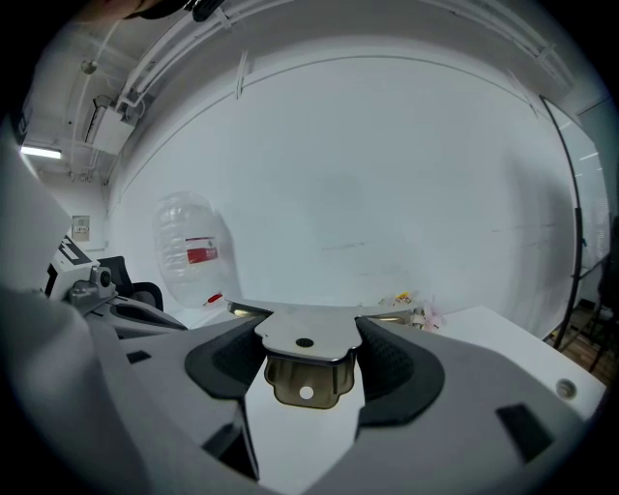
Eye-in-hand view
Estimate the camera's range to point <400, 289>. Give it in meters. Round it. ~0.52 meters
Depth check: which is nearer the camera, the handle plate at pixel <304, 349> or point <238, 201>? the handle plate at pixel <304, 349>
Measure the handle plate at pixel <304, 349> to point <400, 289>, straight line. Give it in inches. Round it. ~23 inches
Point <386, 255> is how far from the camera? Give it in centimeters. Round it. ~53 centimeters
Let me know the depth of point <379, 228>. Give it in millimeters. ~528 millimeters
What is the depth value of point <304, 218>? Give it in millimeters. ~591 millimeters
